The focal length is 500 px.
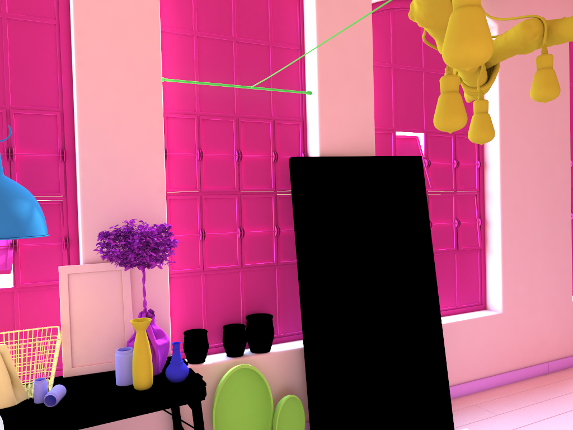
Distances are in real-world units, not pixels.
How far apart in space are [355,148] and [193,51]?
147cm

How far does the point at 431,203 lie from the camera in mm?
4752

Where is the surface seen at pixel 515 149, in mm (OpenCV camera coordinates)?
(2282, -708, 4954)

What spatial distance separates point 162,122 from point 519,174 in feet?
11.7

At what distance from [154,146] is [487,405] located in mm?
3583

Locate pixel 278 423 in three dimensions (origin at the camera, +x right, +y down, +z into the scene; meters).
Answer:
(-0.06, 1.48, 3.64)

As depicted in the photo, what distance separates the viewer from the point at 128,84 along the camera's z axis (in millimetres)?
3279

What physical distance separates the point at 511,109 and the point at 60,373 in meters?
4.59

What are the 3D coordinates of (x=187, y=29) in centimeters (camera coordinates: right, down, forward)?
(-74, -141, 367)

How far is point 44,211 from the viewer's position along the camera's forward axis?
10.7ft

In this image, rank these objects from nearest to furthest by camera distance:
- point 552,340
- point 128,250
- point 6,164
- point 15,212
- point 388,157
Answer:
point 15,212
point 128,250
point 6,164
point 388,157
point 552,340

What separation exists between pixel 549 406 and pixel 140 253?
3776mm

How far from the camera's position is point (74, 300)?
10.2 ft

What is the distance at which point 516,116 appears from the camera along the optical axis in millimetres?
4959

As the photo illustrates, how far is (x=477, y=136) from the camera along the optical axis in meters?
1.96

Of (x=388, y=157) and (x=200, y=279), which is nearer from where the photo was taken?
(x=200, y=279)

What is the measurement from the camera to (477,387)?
4.72 meters

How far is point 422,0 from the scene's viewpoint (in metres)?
1.34

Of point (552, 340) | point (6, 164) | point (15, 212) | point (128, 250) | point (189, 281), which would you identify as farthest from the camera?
point (552, 340)

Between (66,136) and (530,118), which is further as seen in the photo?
(530,118)

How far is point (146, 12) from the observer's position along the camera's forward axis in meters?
3.33

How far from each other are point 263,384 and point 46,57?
105 inches

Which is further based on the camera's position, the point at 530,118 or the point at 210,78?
the point at 530,118
